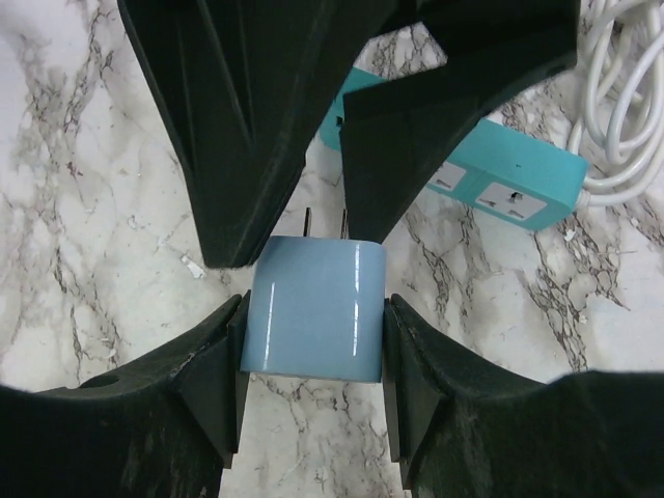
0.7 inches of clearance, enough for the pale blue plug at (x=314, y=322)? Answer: no
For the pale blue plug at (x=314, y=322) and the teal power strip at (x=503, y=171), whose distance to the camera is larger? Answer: the teal power strip
